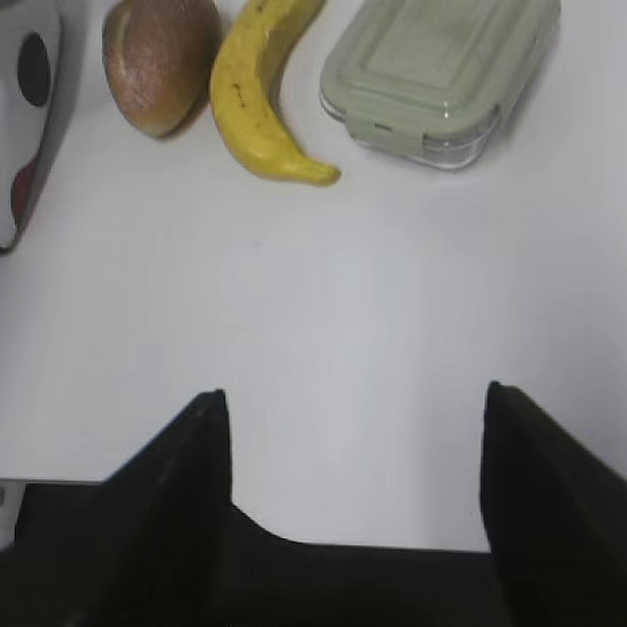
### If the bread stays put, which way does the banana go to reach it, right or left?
Left.

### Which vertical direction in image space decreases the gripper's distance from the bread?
Up.

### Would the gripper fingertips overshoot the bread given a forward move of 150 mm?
Nope.

